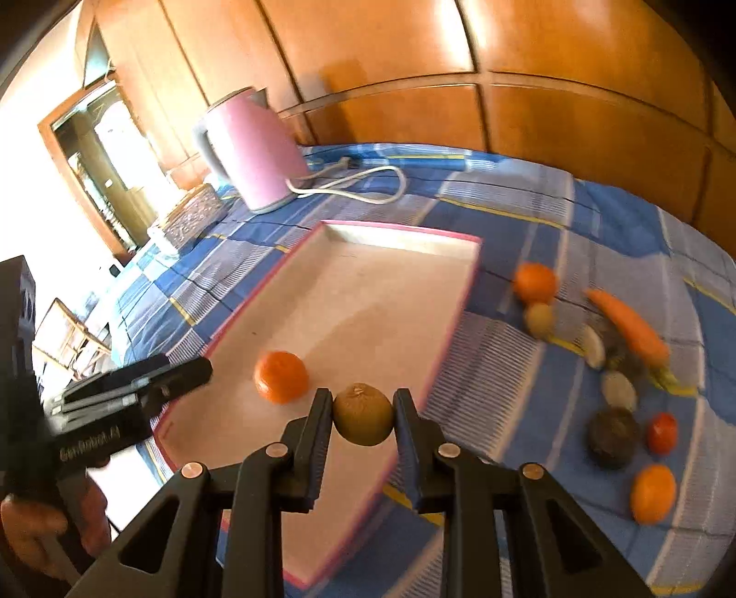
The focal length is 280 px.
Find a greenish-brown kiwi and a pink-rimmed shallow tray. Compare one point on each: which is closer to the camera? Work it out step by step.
Greenish-brown kiwi: pixel (362, 421), depth ≈ 9.8 cm
Pink-rimmed shallow tray: pixel (400, 232), depth ≈ 27.5 cm
Depths: 9.8 < 27.5
Answer: greenish-brown kiwi
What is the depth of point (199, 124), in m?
0.369
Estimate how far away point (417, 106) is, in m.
0.368
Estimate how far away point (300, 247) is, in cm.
30.2
